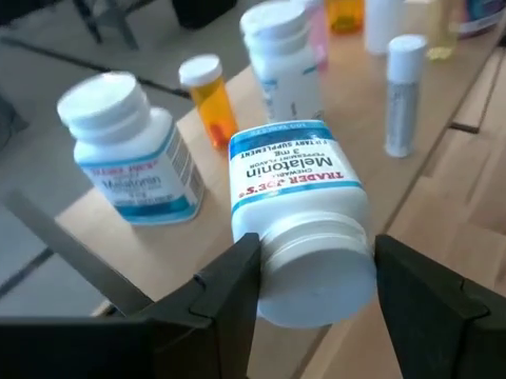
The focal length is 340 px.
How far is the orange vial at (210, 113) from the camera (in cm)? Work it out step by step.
Physical size ≈ 6.6 cm
Opposite edges: (196, 56), (220, 150)
Size in pixels = √((220 - 196)² + (150 - 56)²) = 97 px
Depth = focal length × physical size / size in pixels = 340 × 6.6 / 97 = 23.1 cm
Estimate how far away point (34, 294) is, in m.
1.436
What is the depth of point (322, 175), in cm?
11.6
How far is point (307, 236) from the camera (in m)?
0.102
